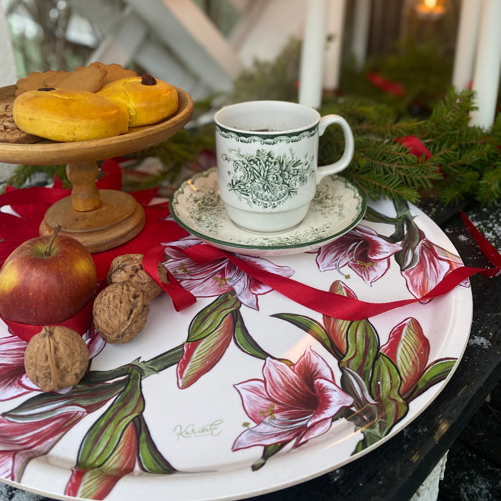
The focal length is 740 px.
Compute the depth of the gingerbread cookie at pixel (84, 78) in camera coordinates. 0.532m.
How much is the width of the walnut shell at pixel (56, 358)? 0.038m.
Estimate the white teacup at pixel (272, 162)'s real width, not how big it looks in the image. 0.099m.
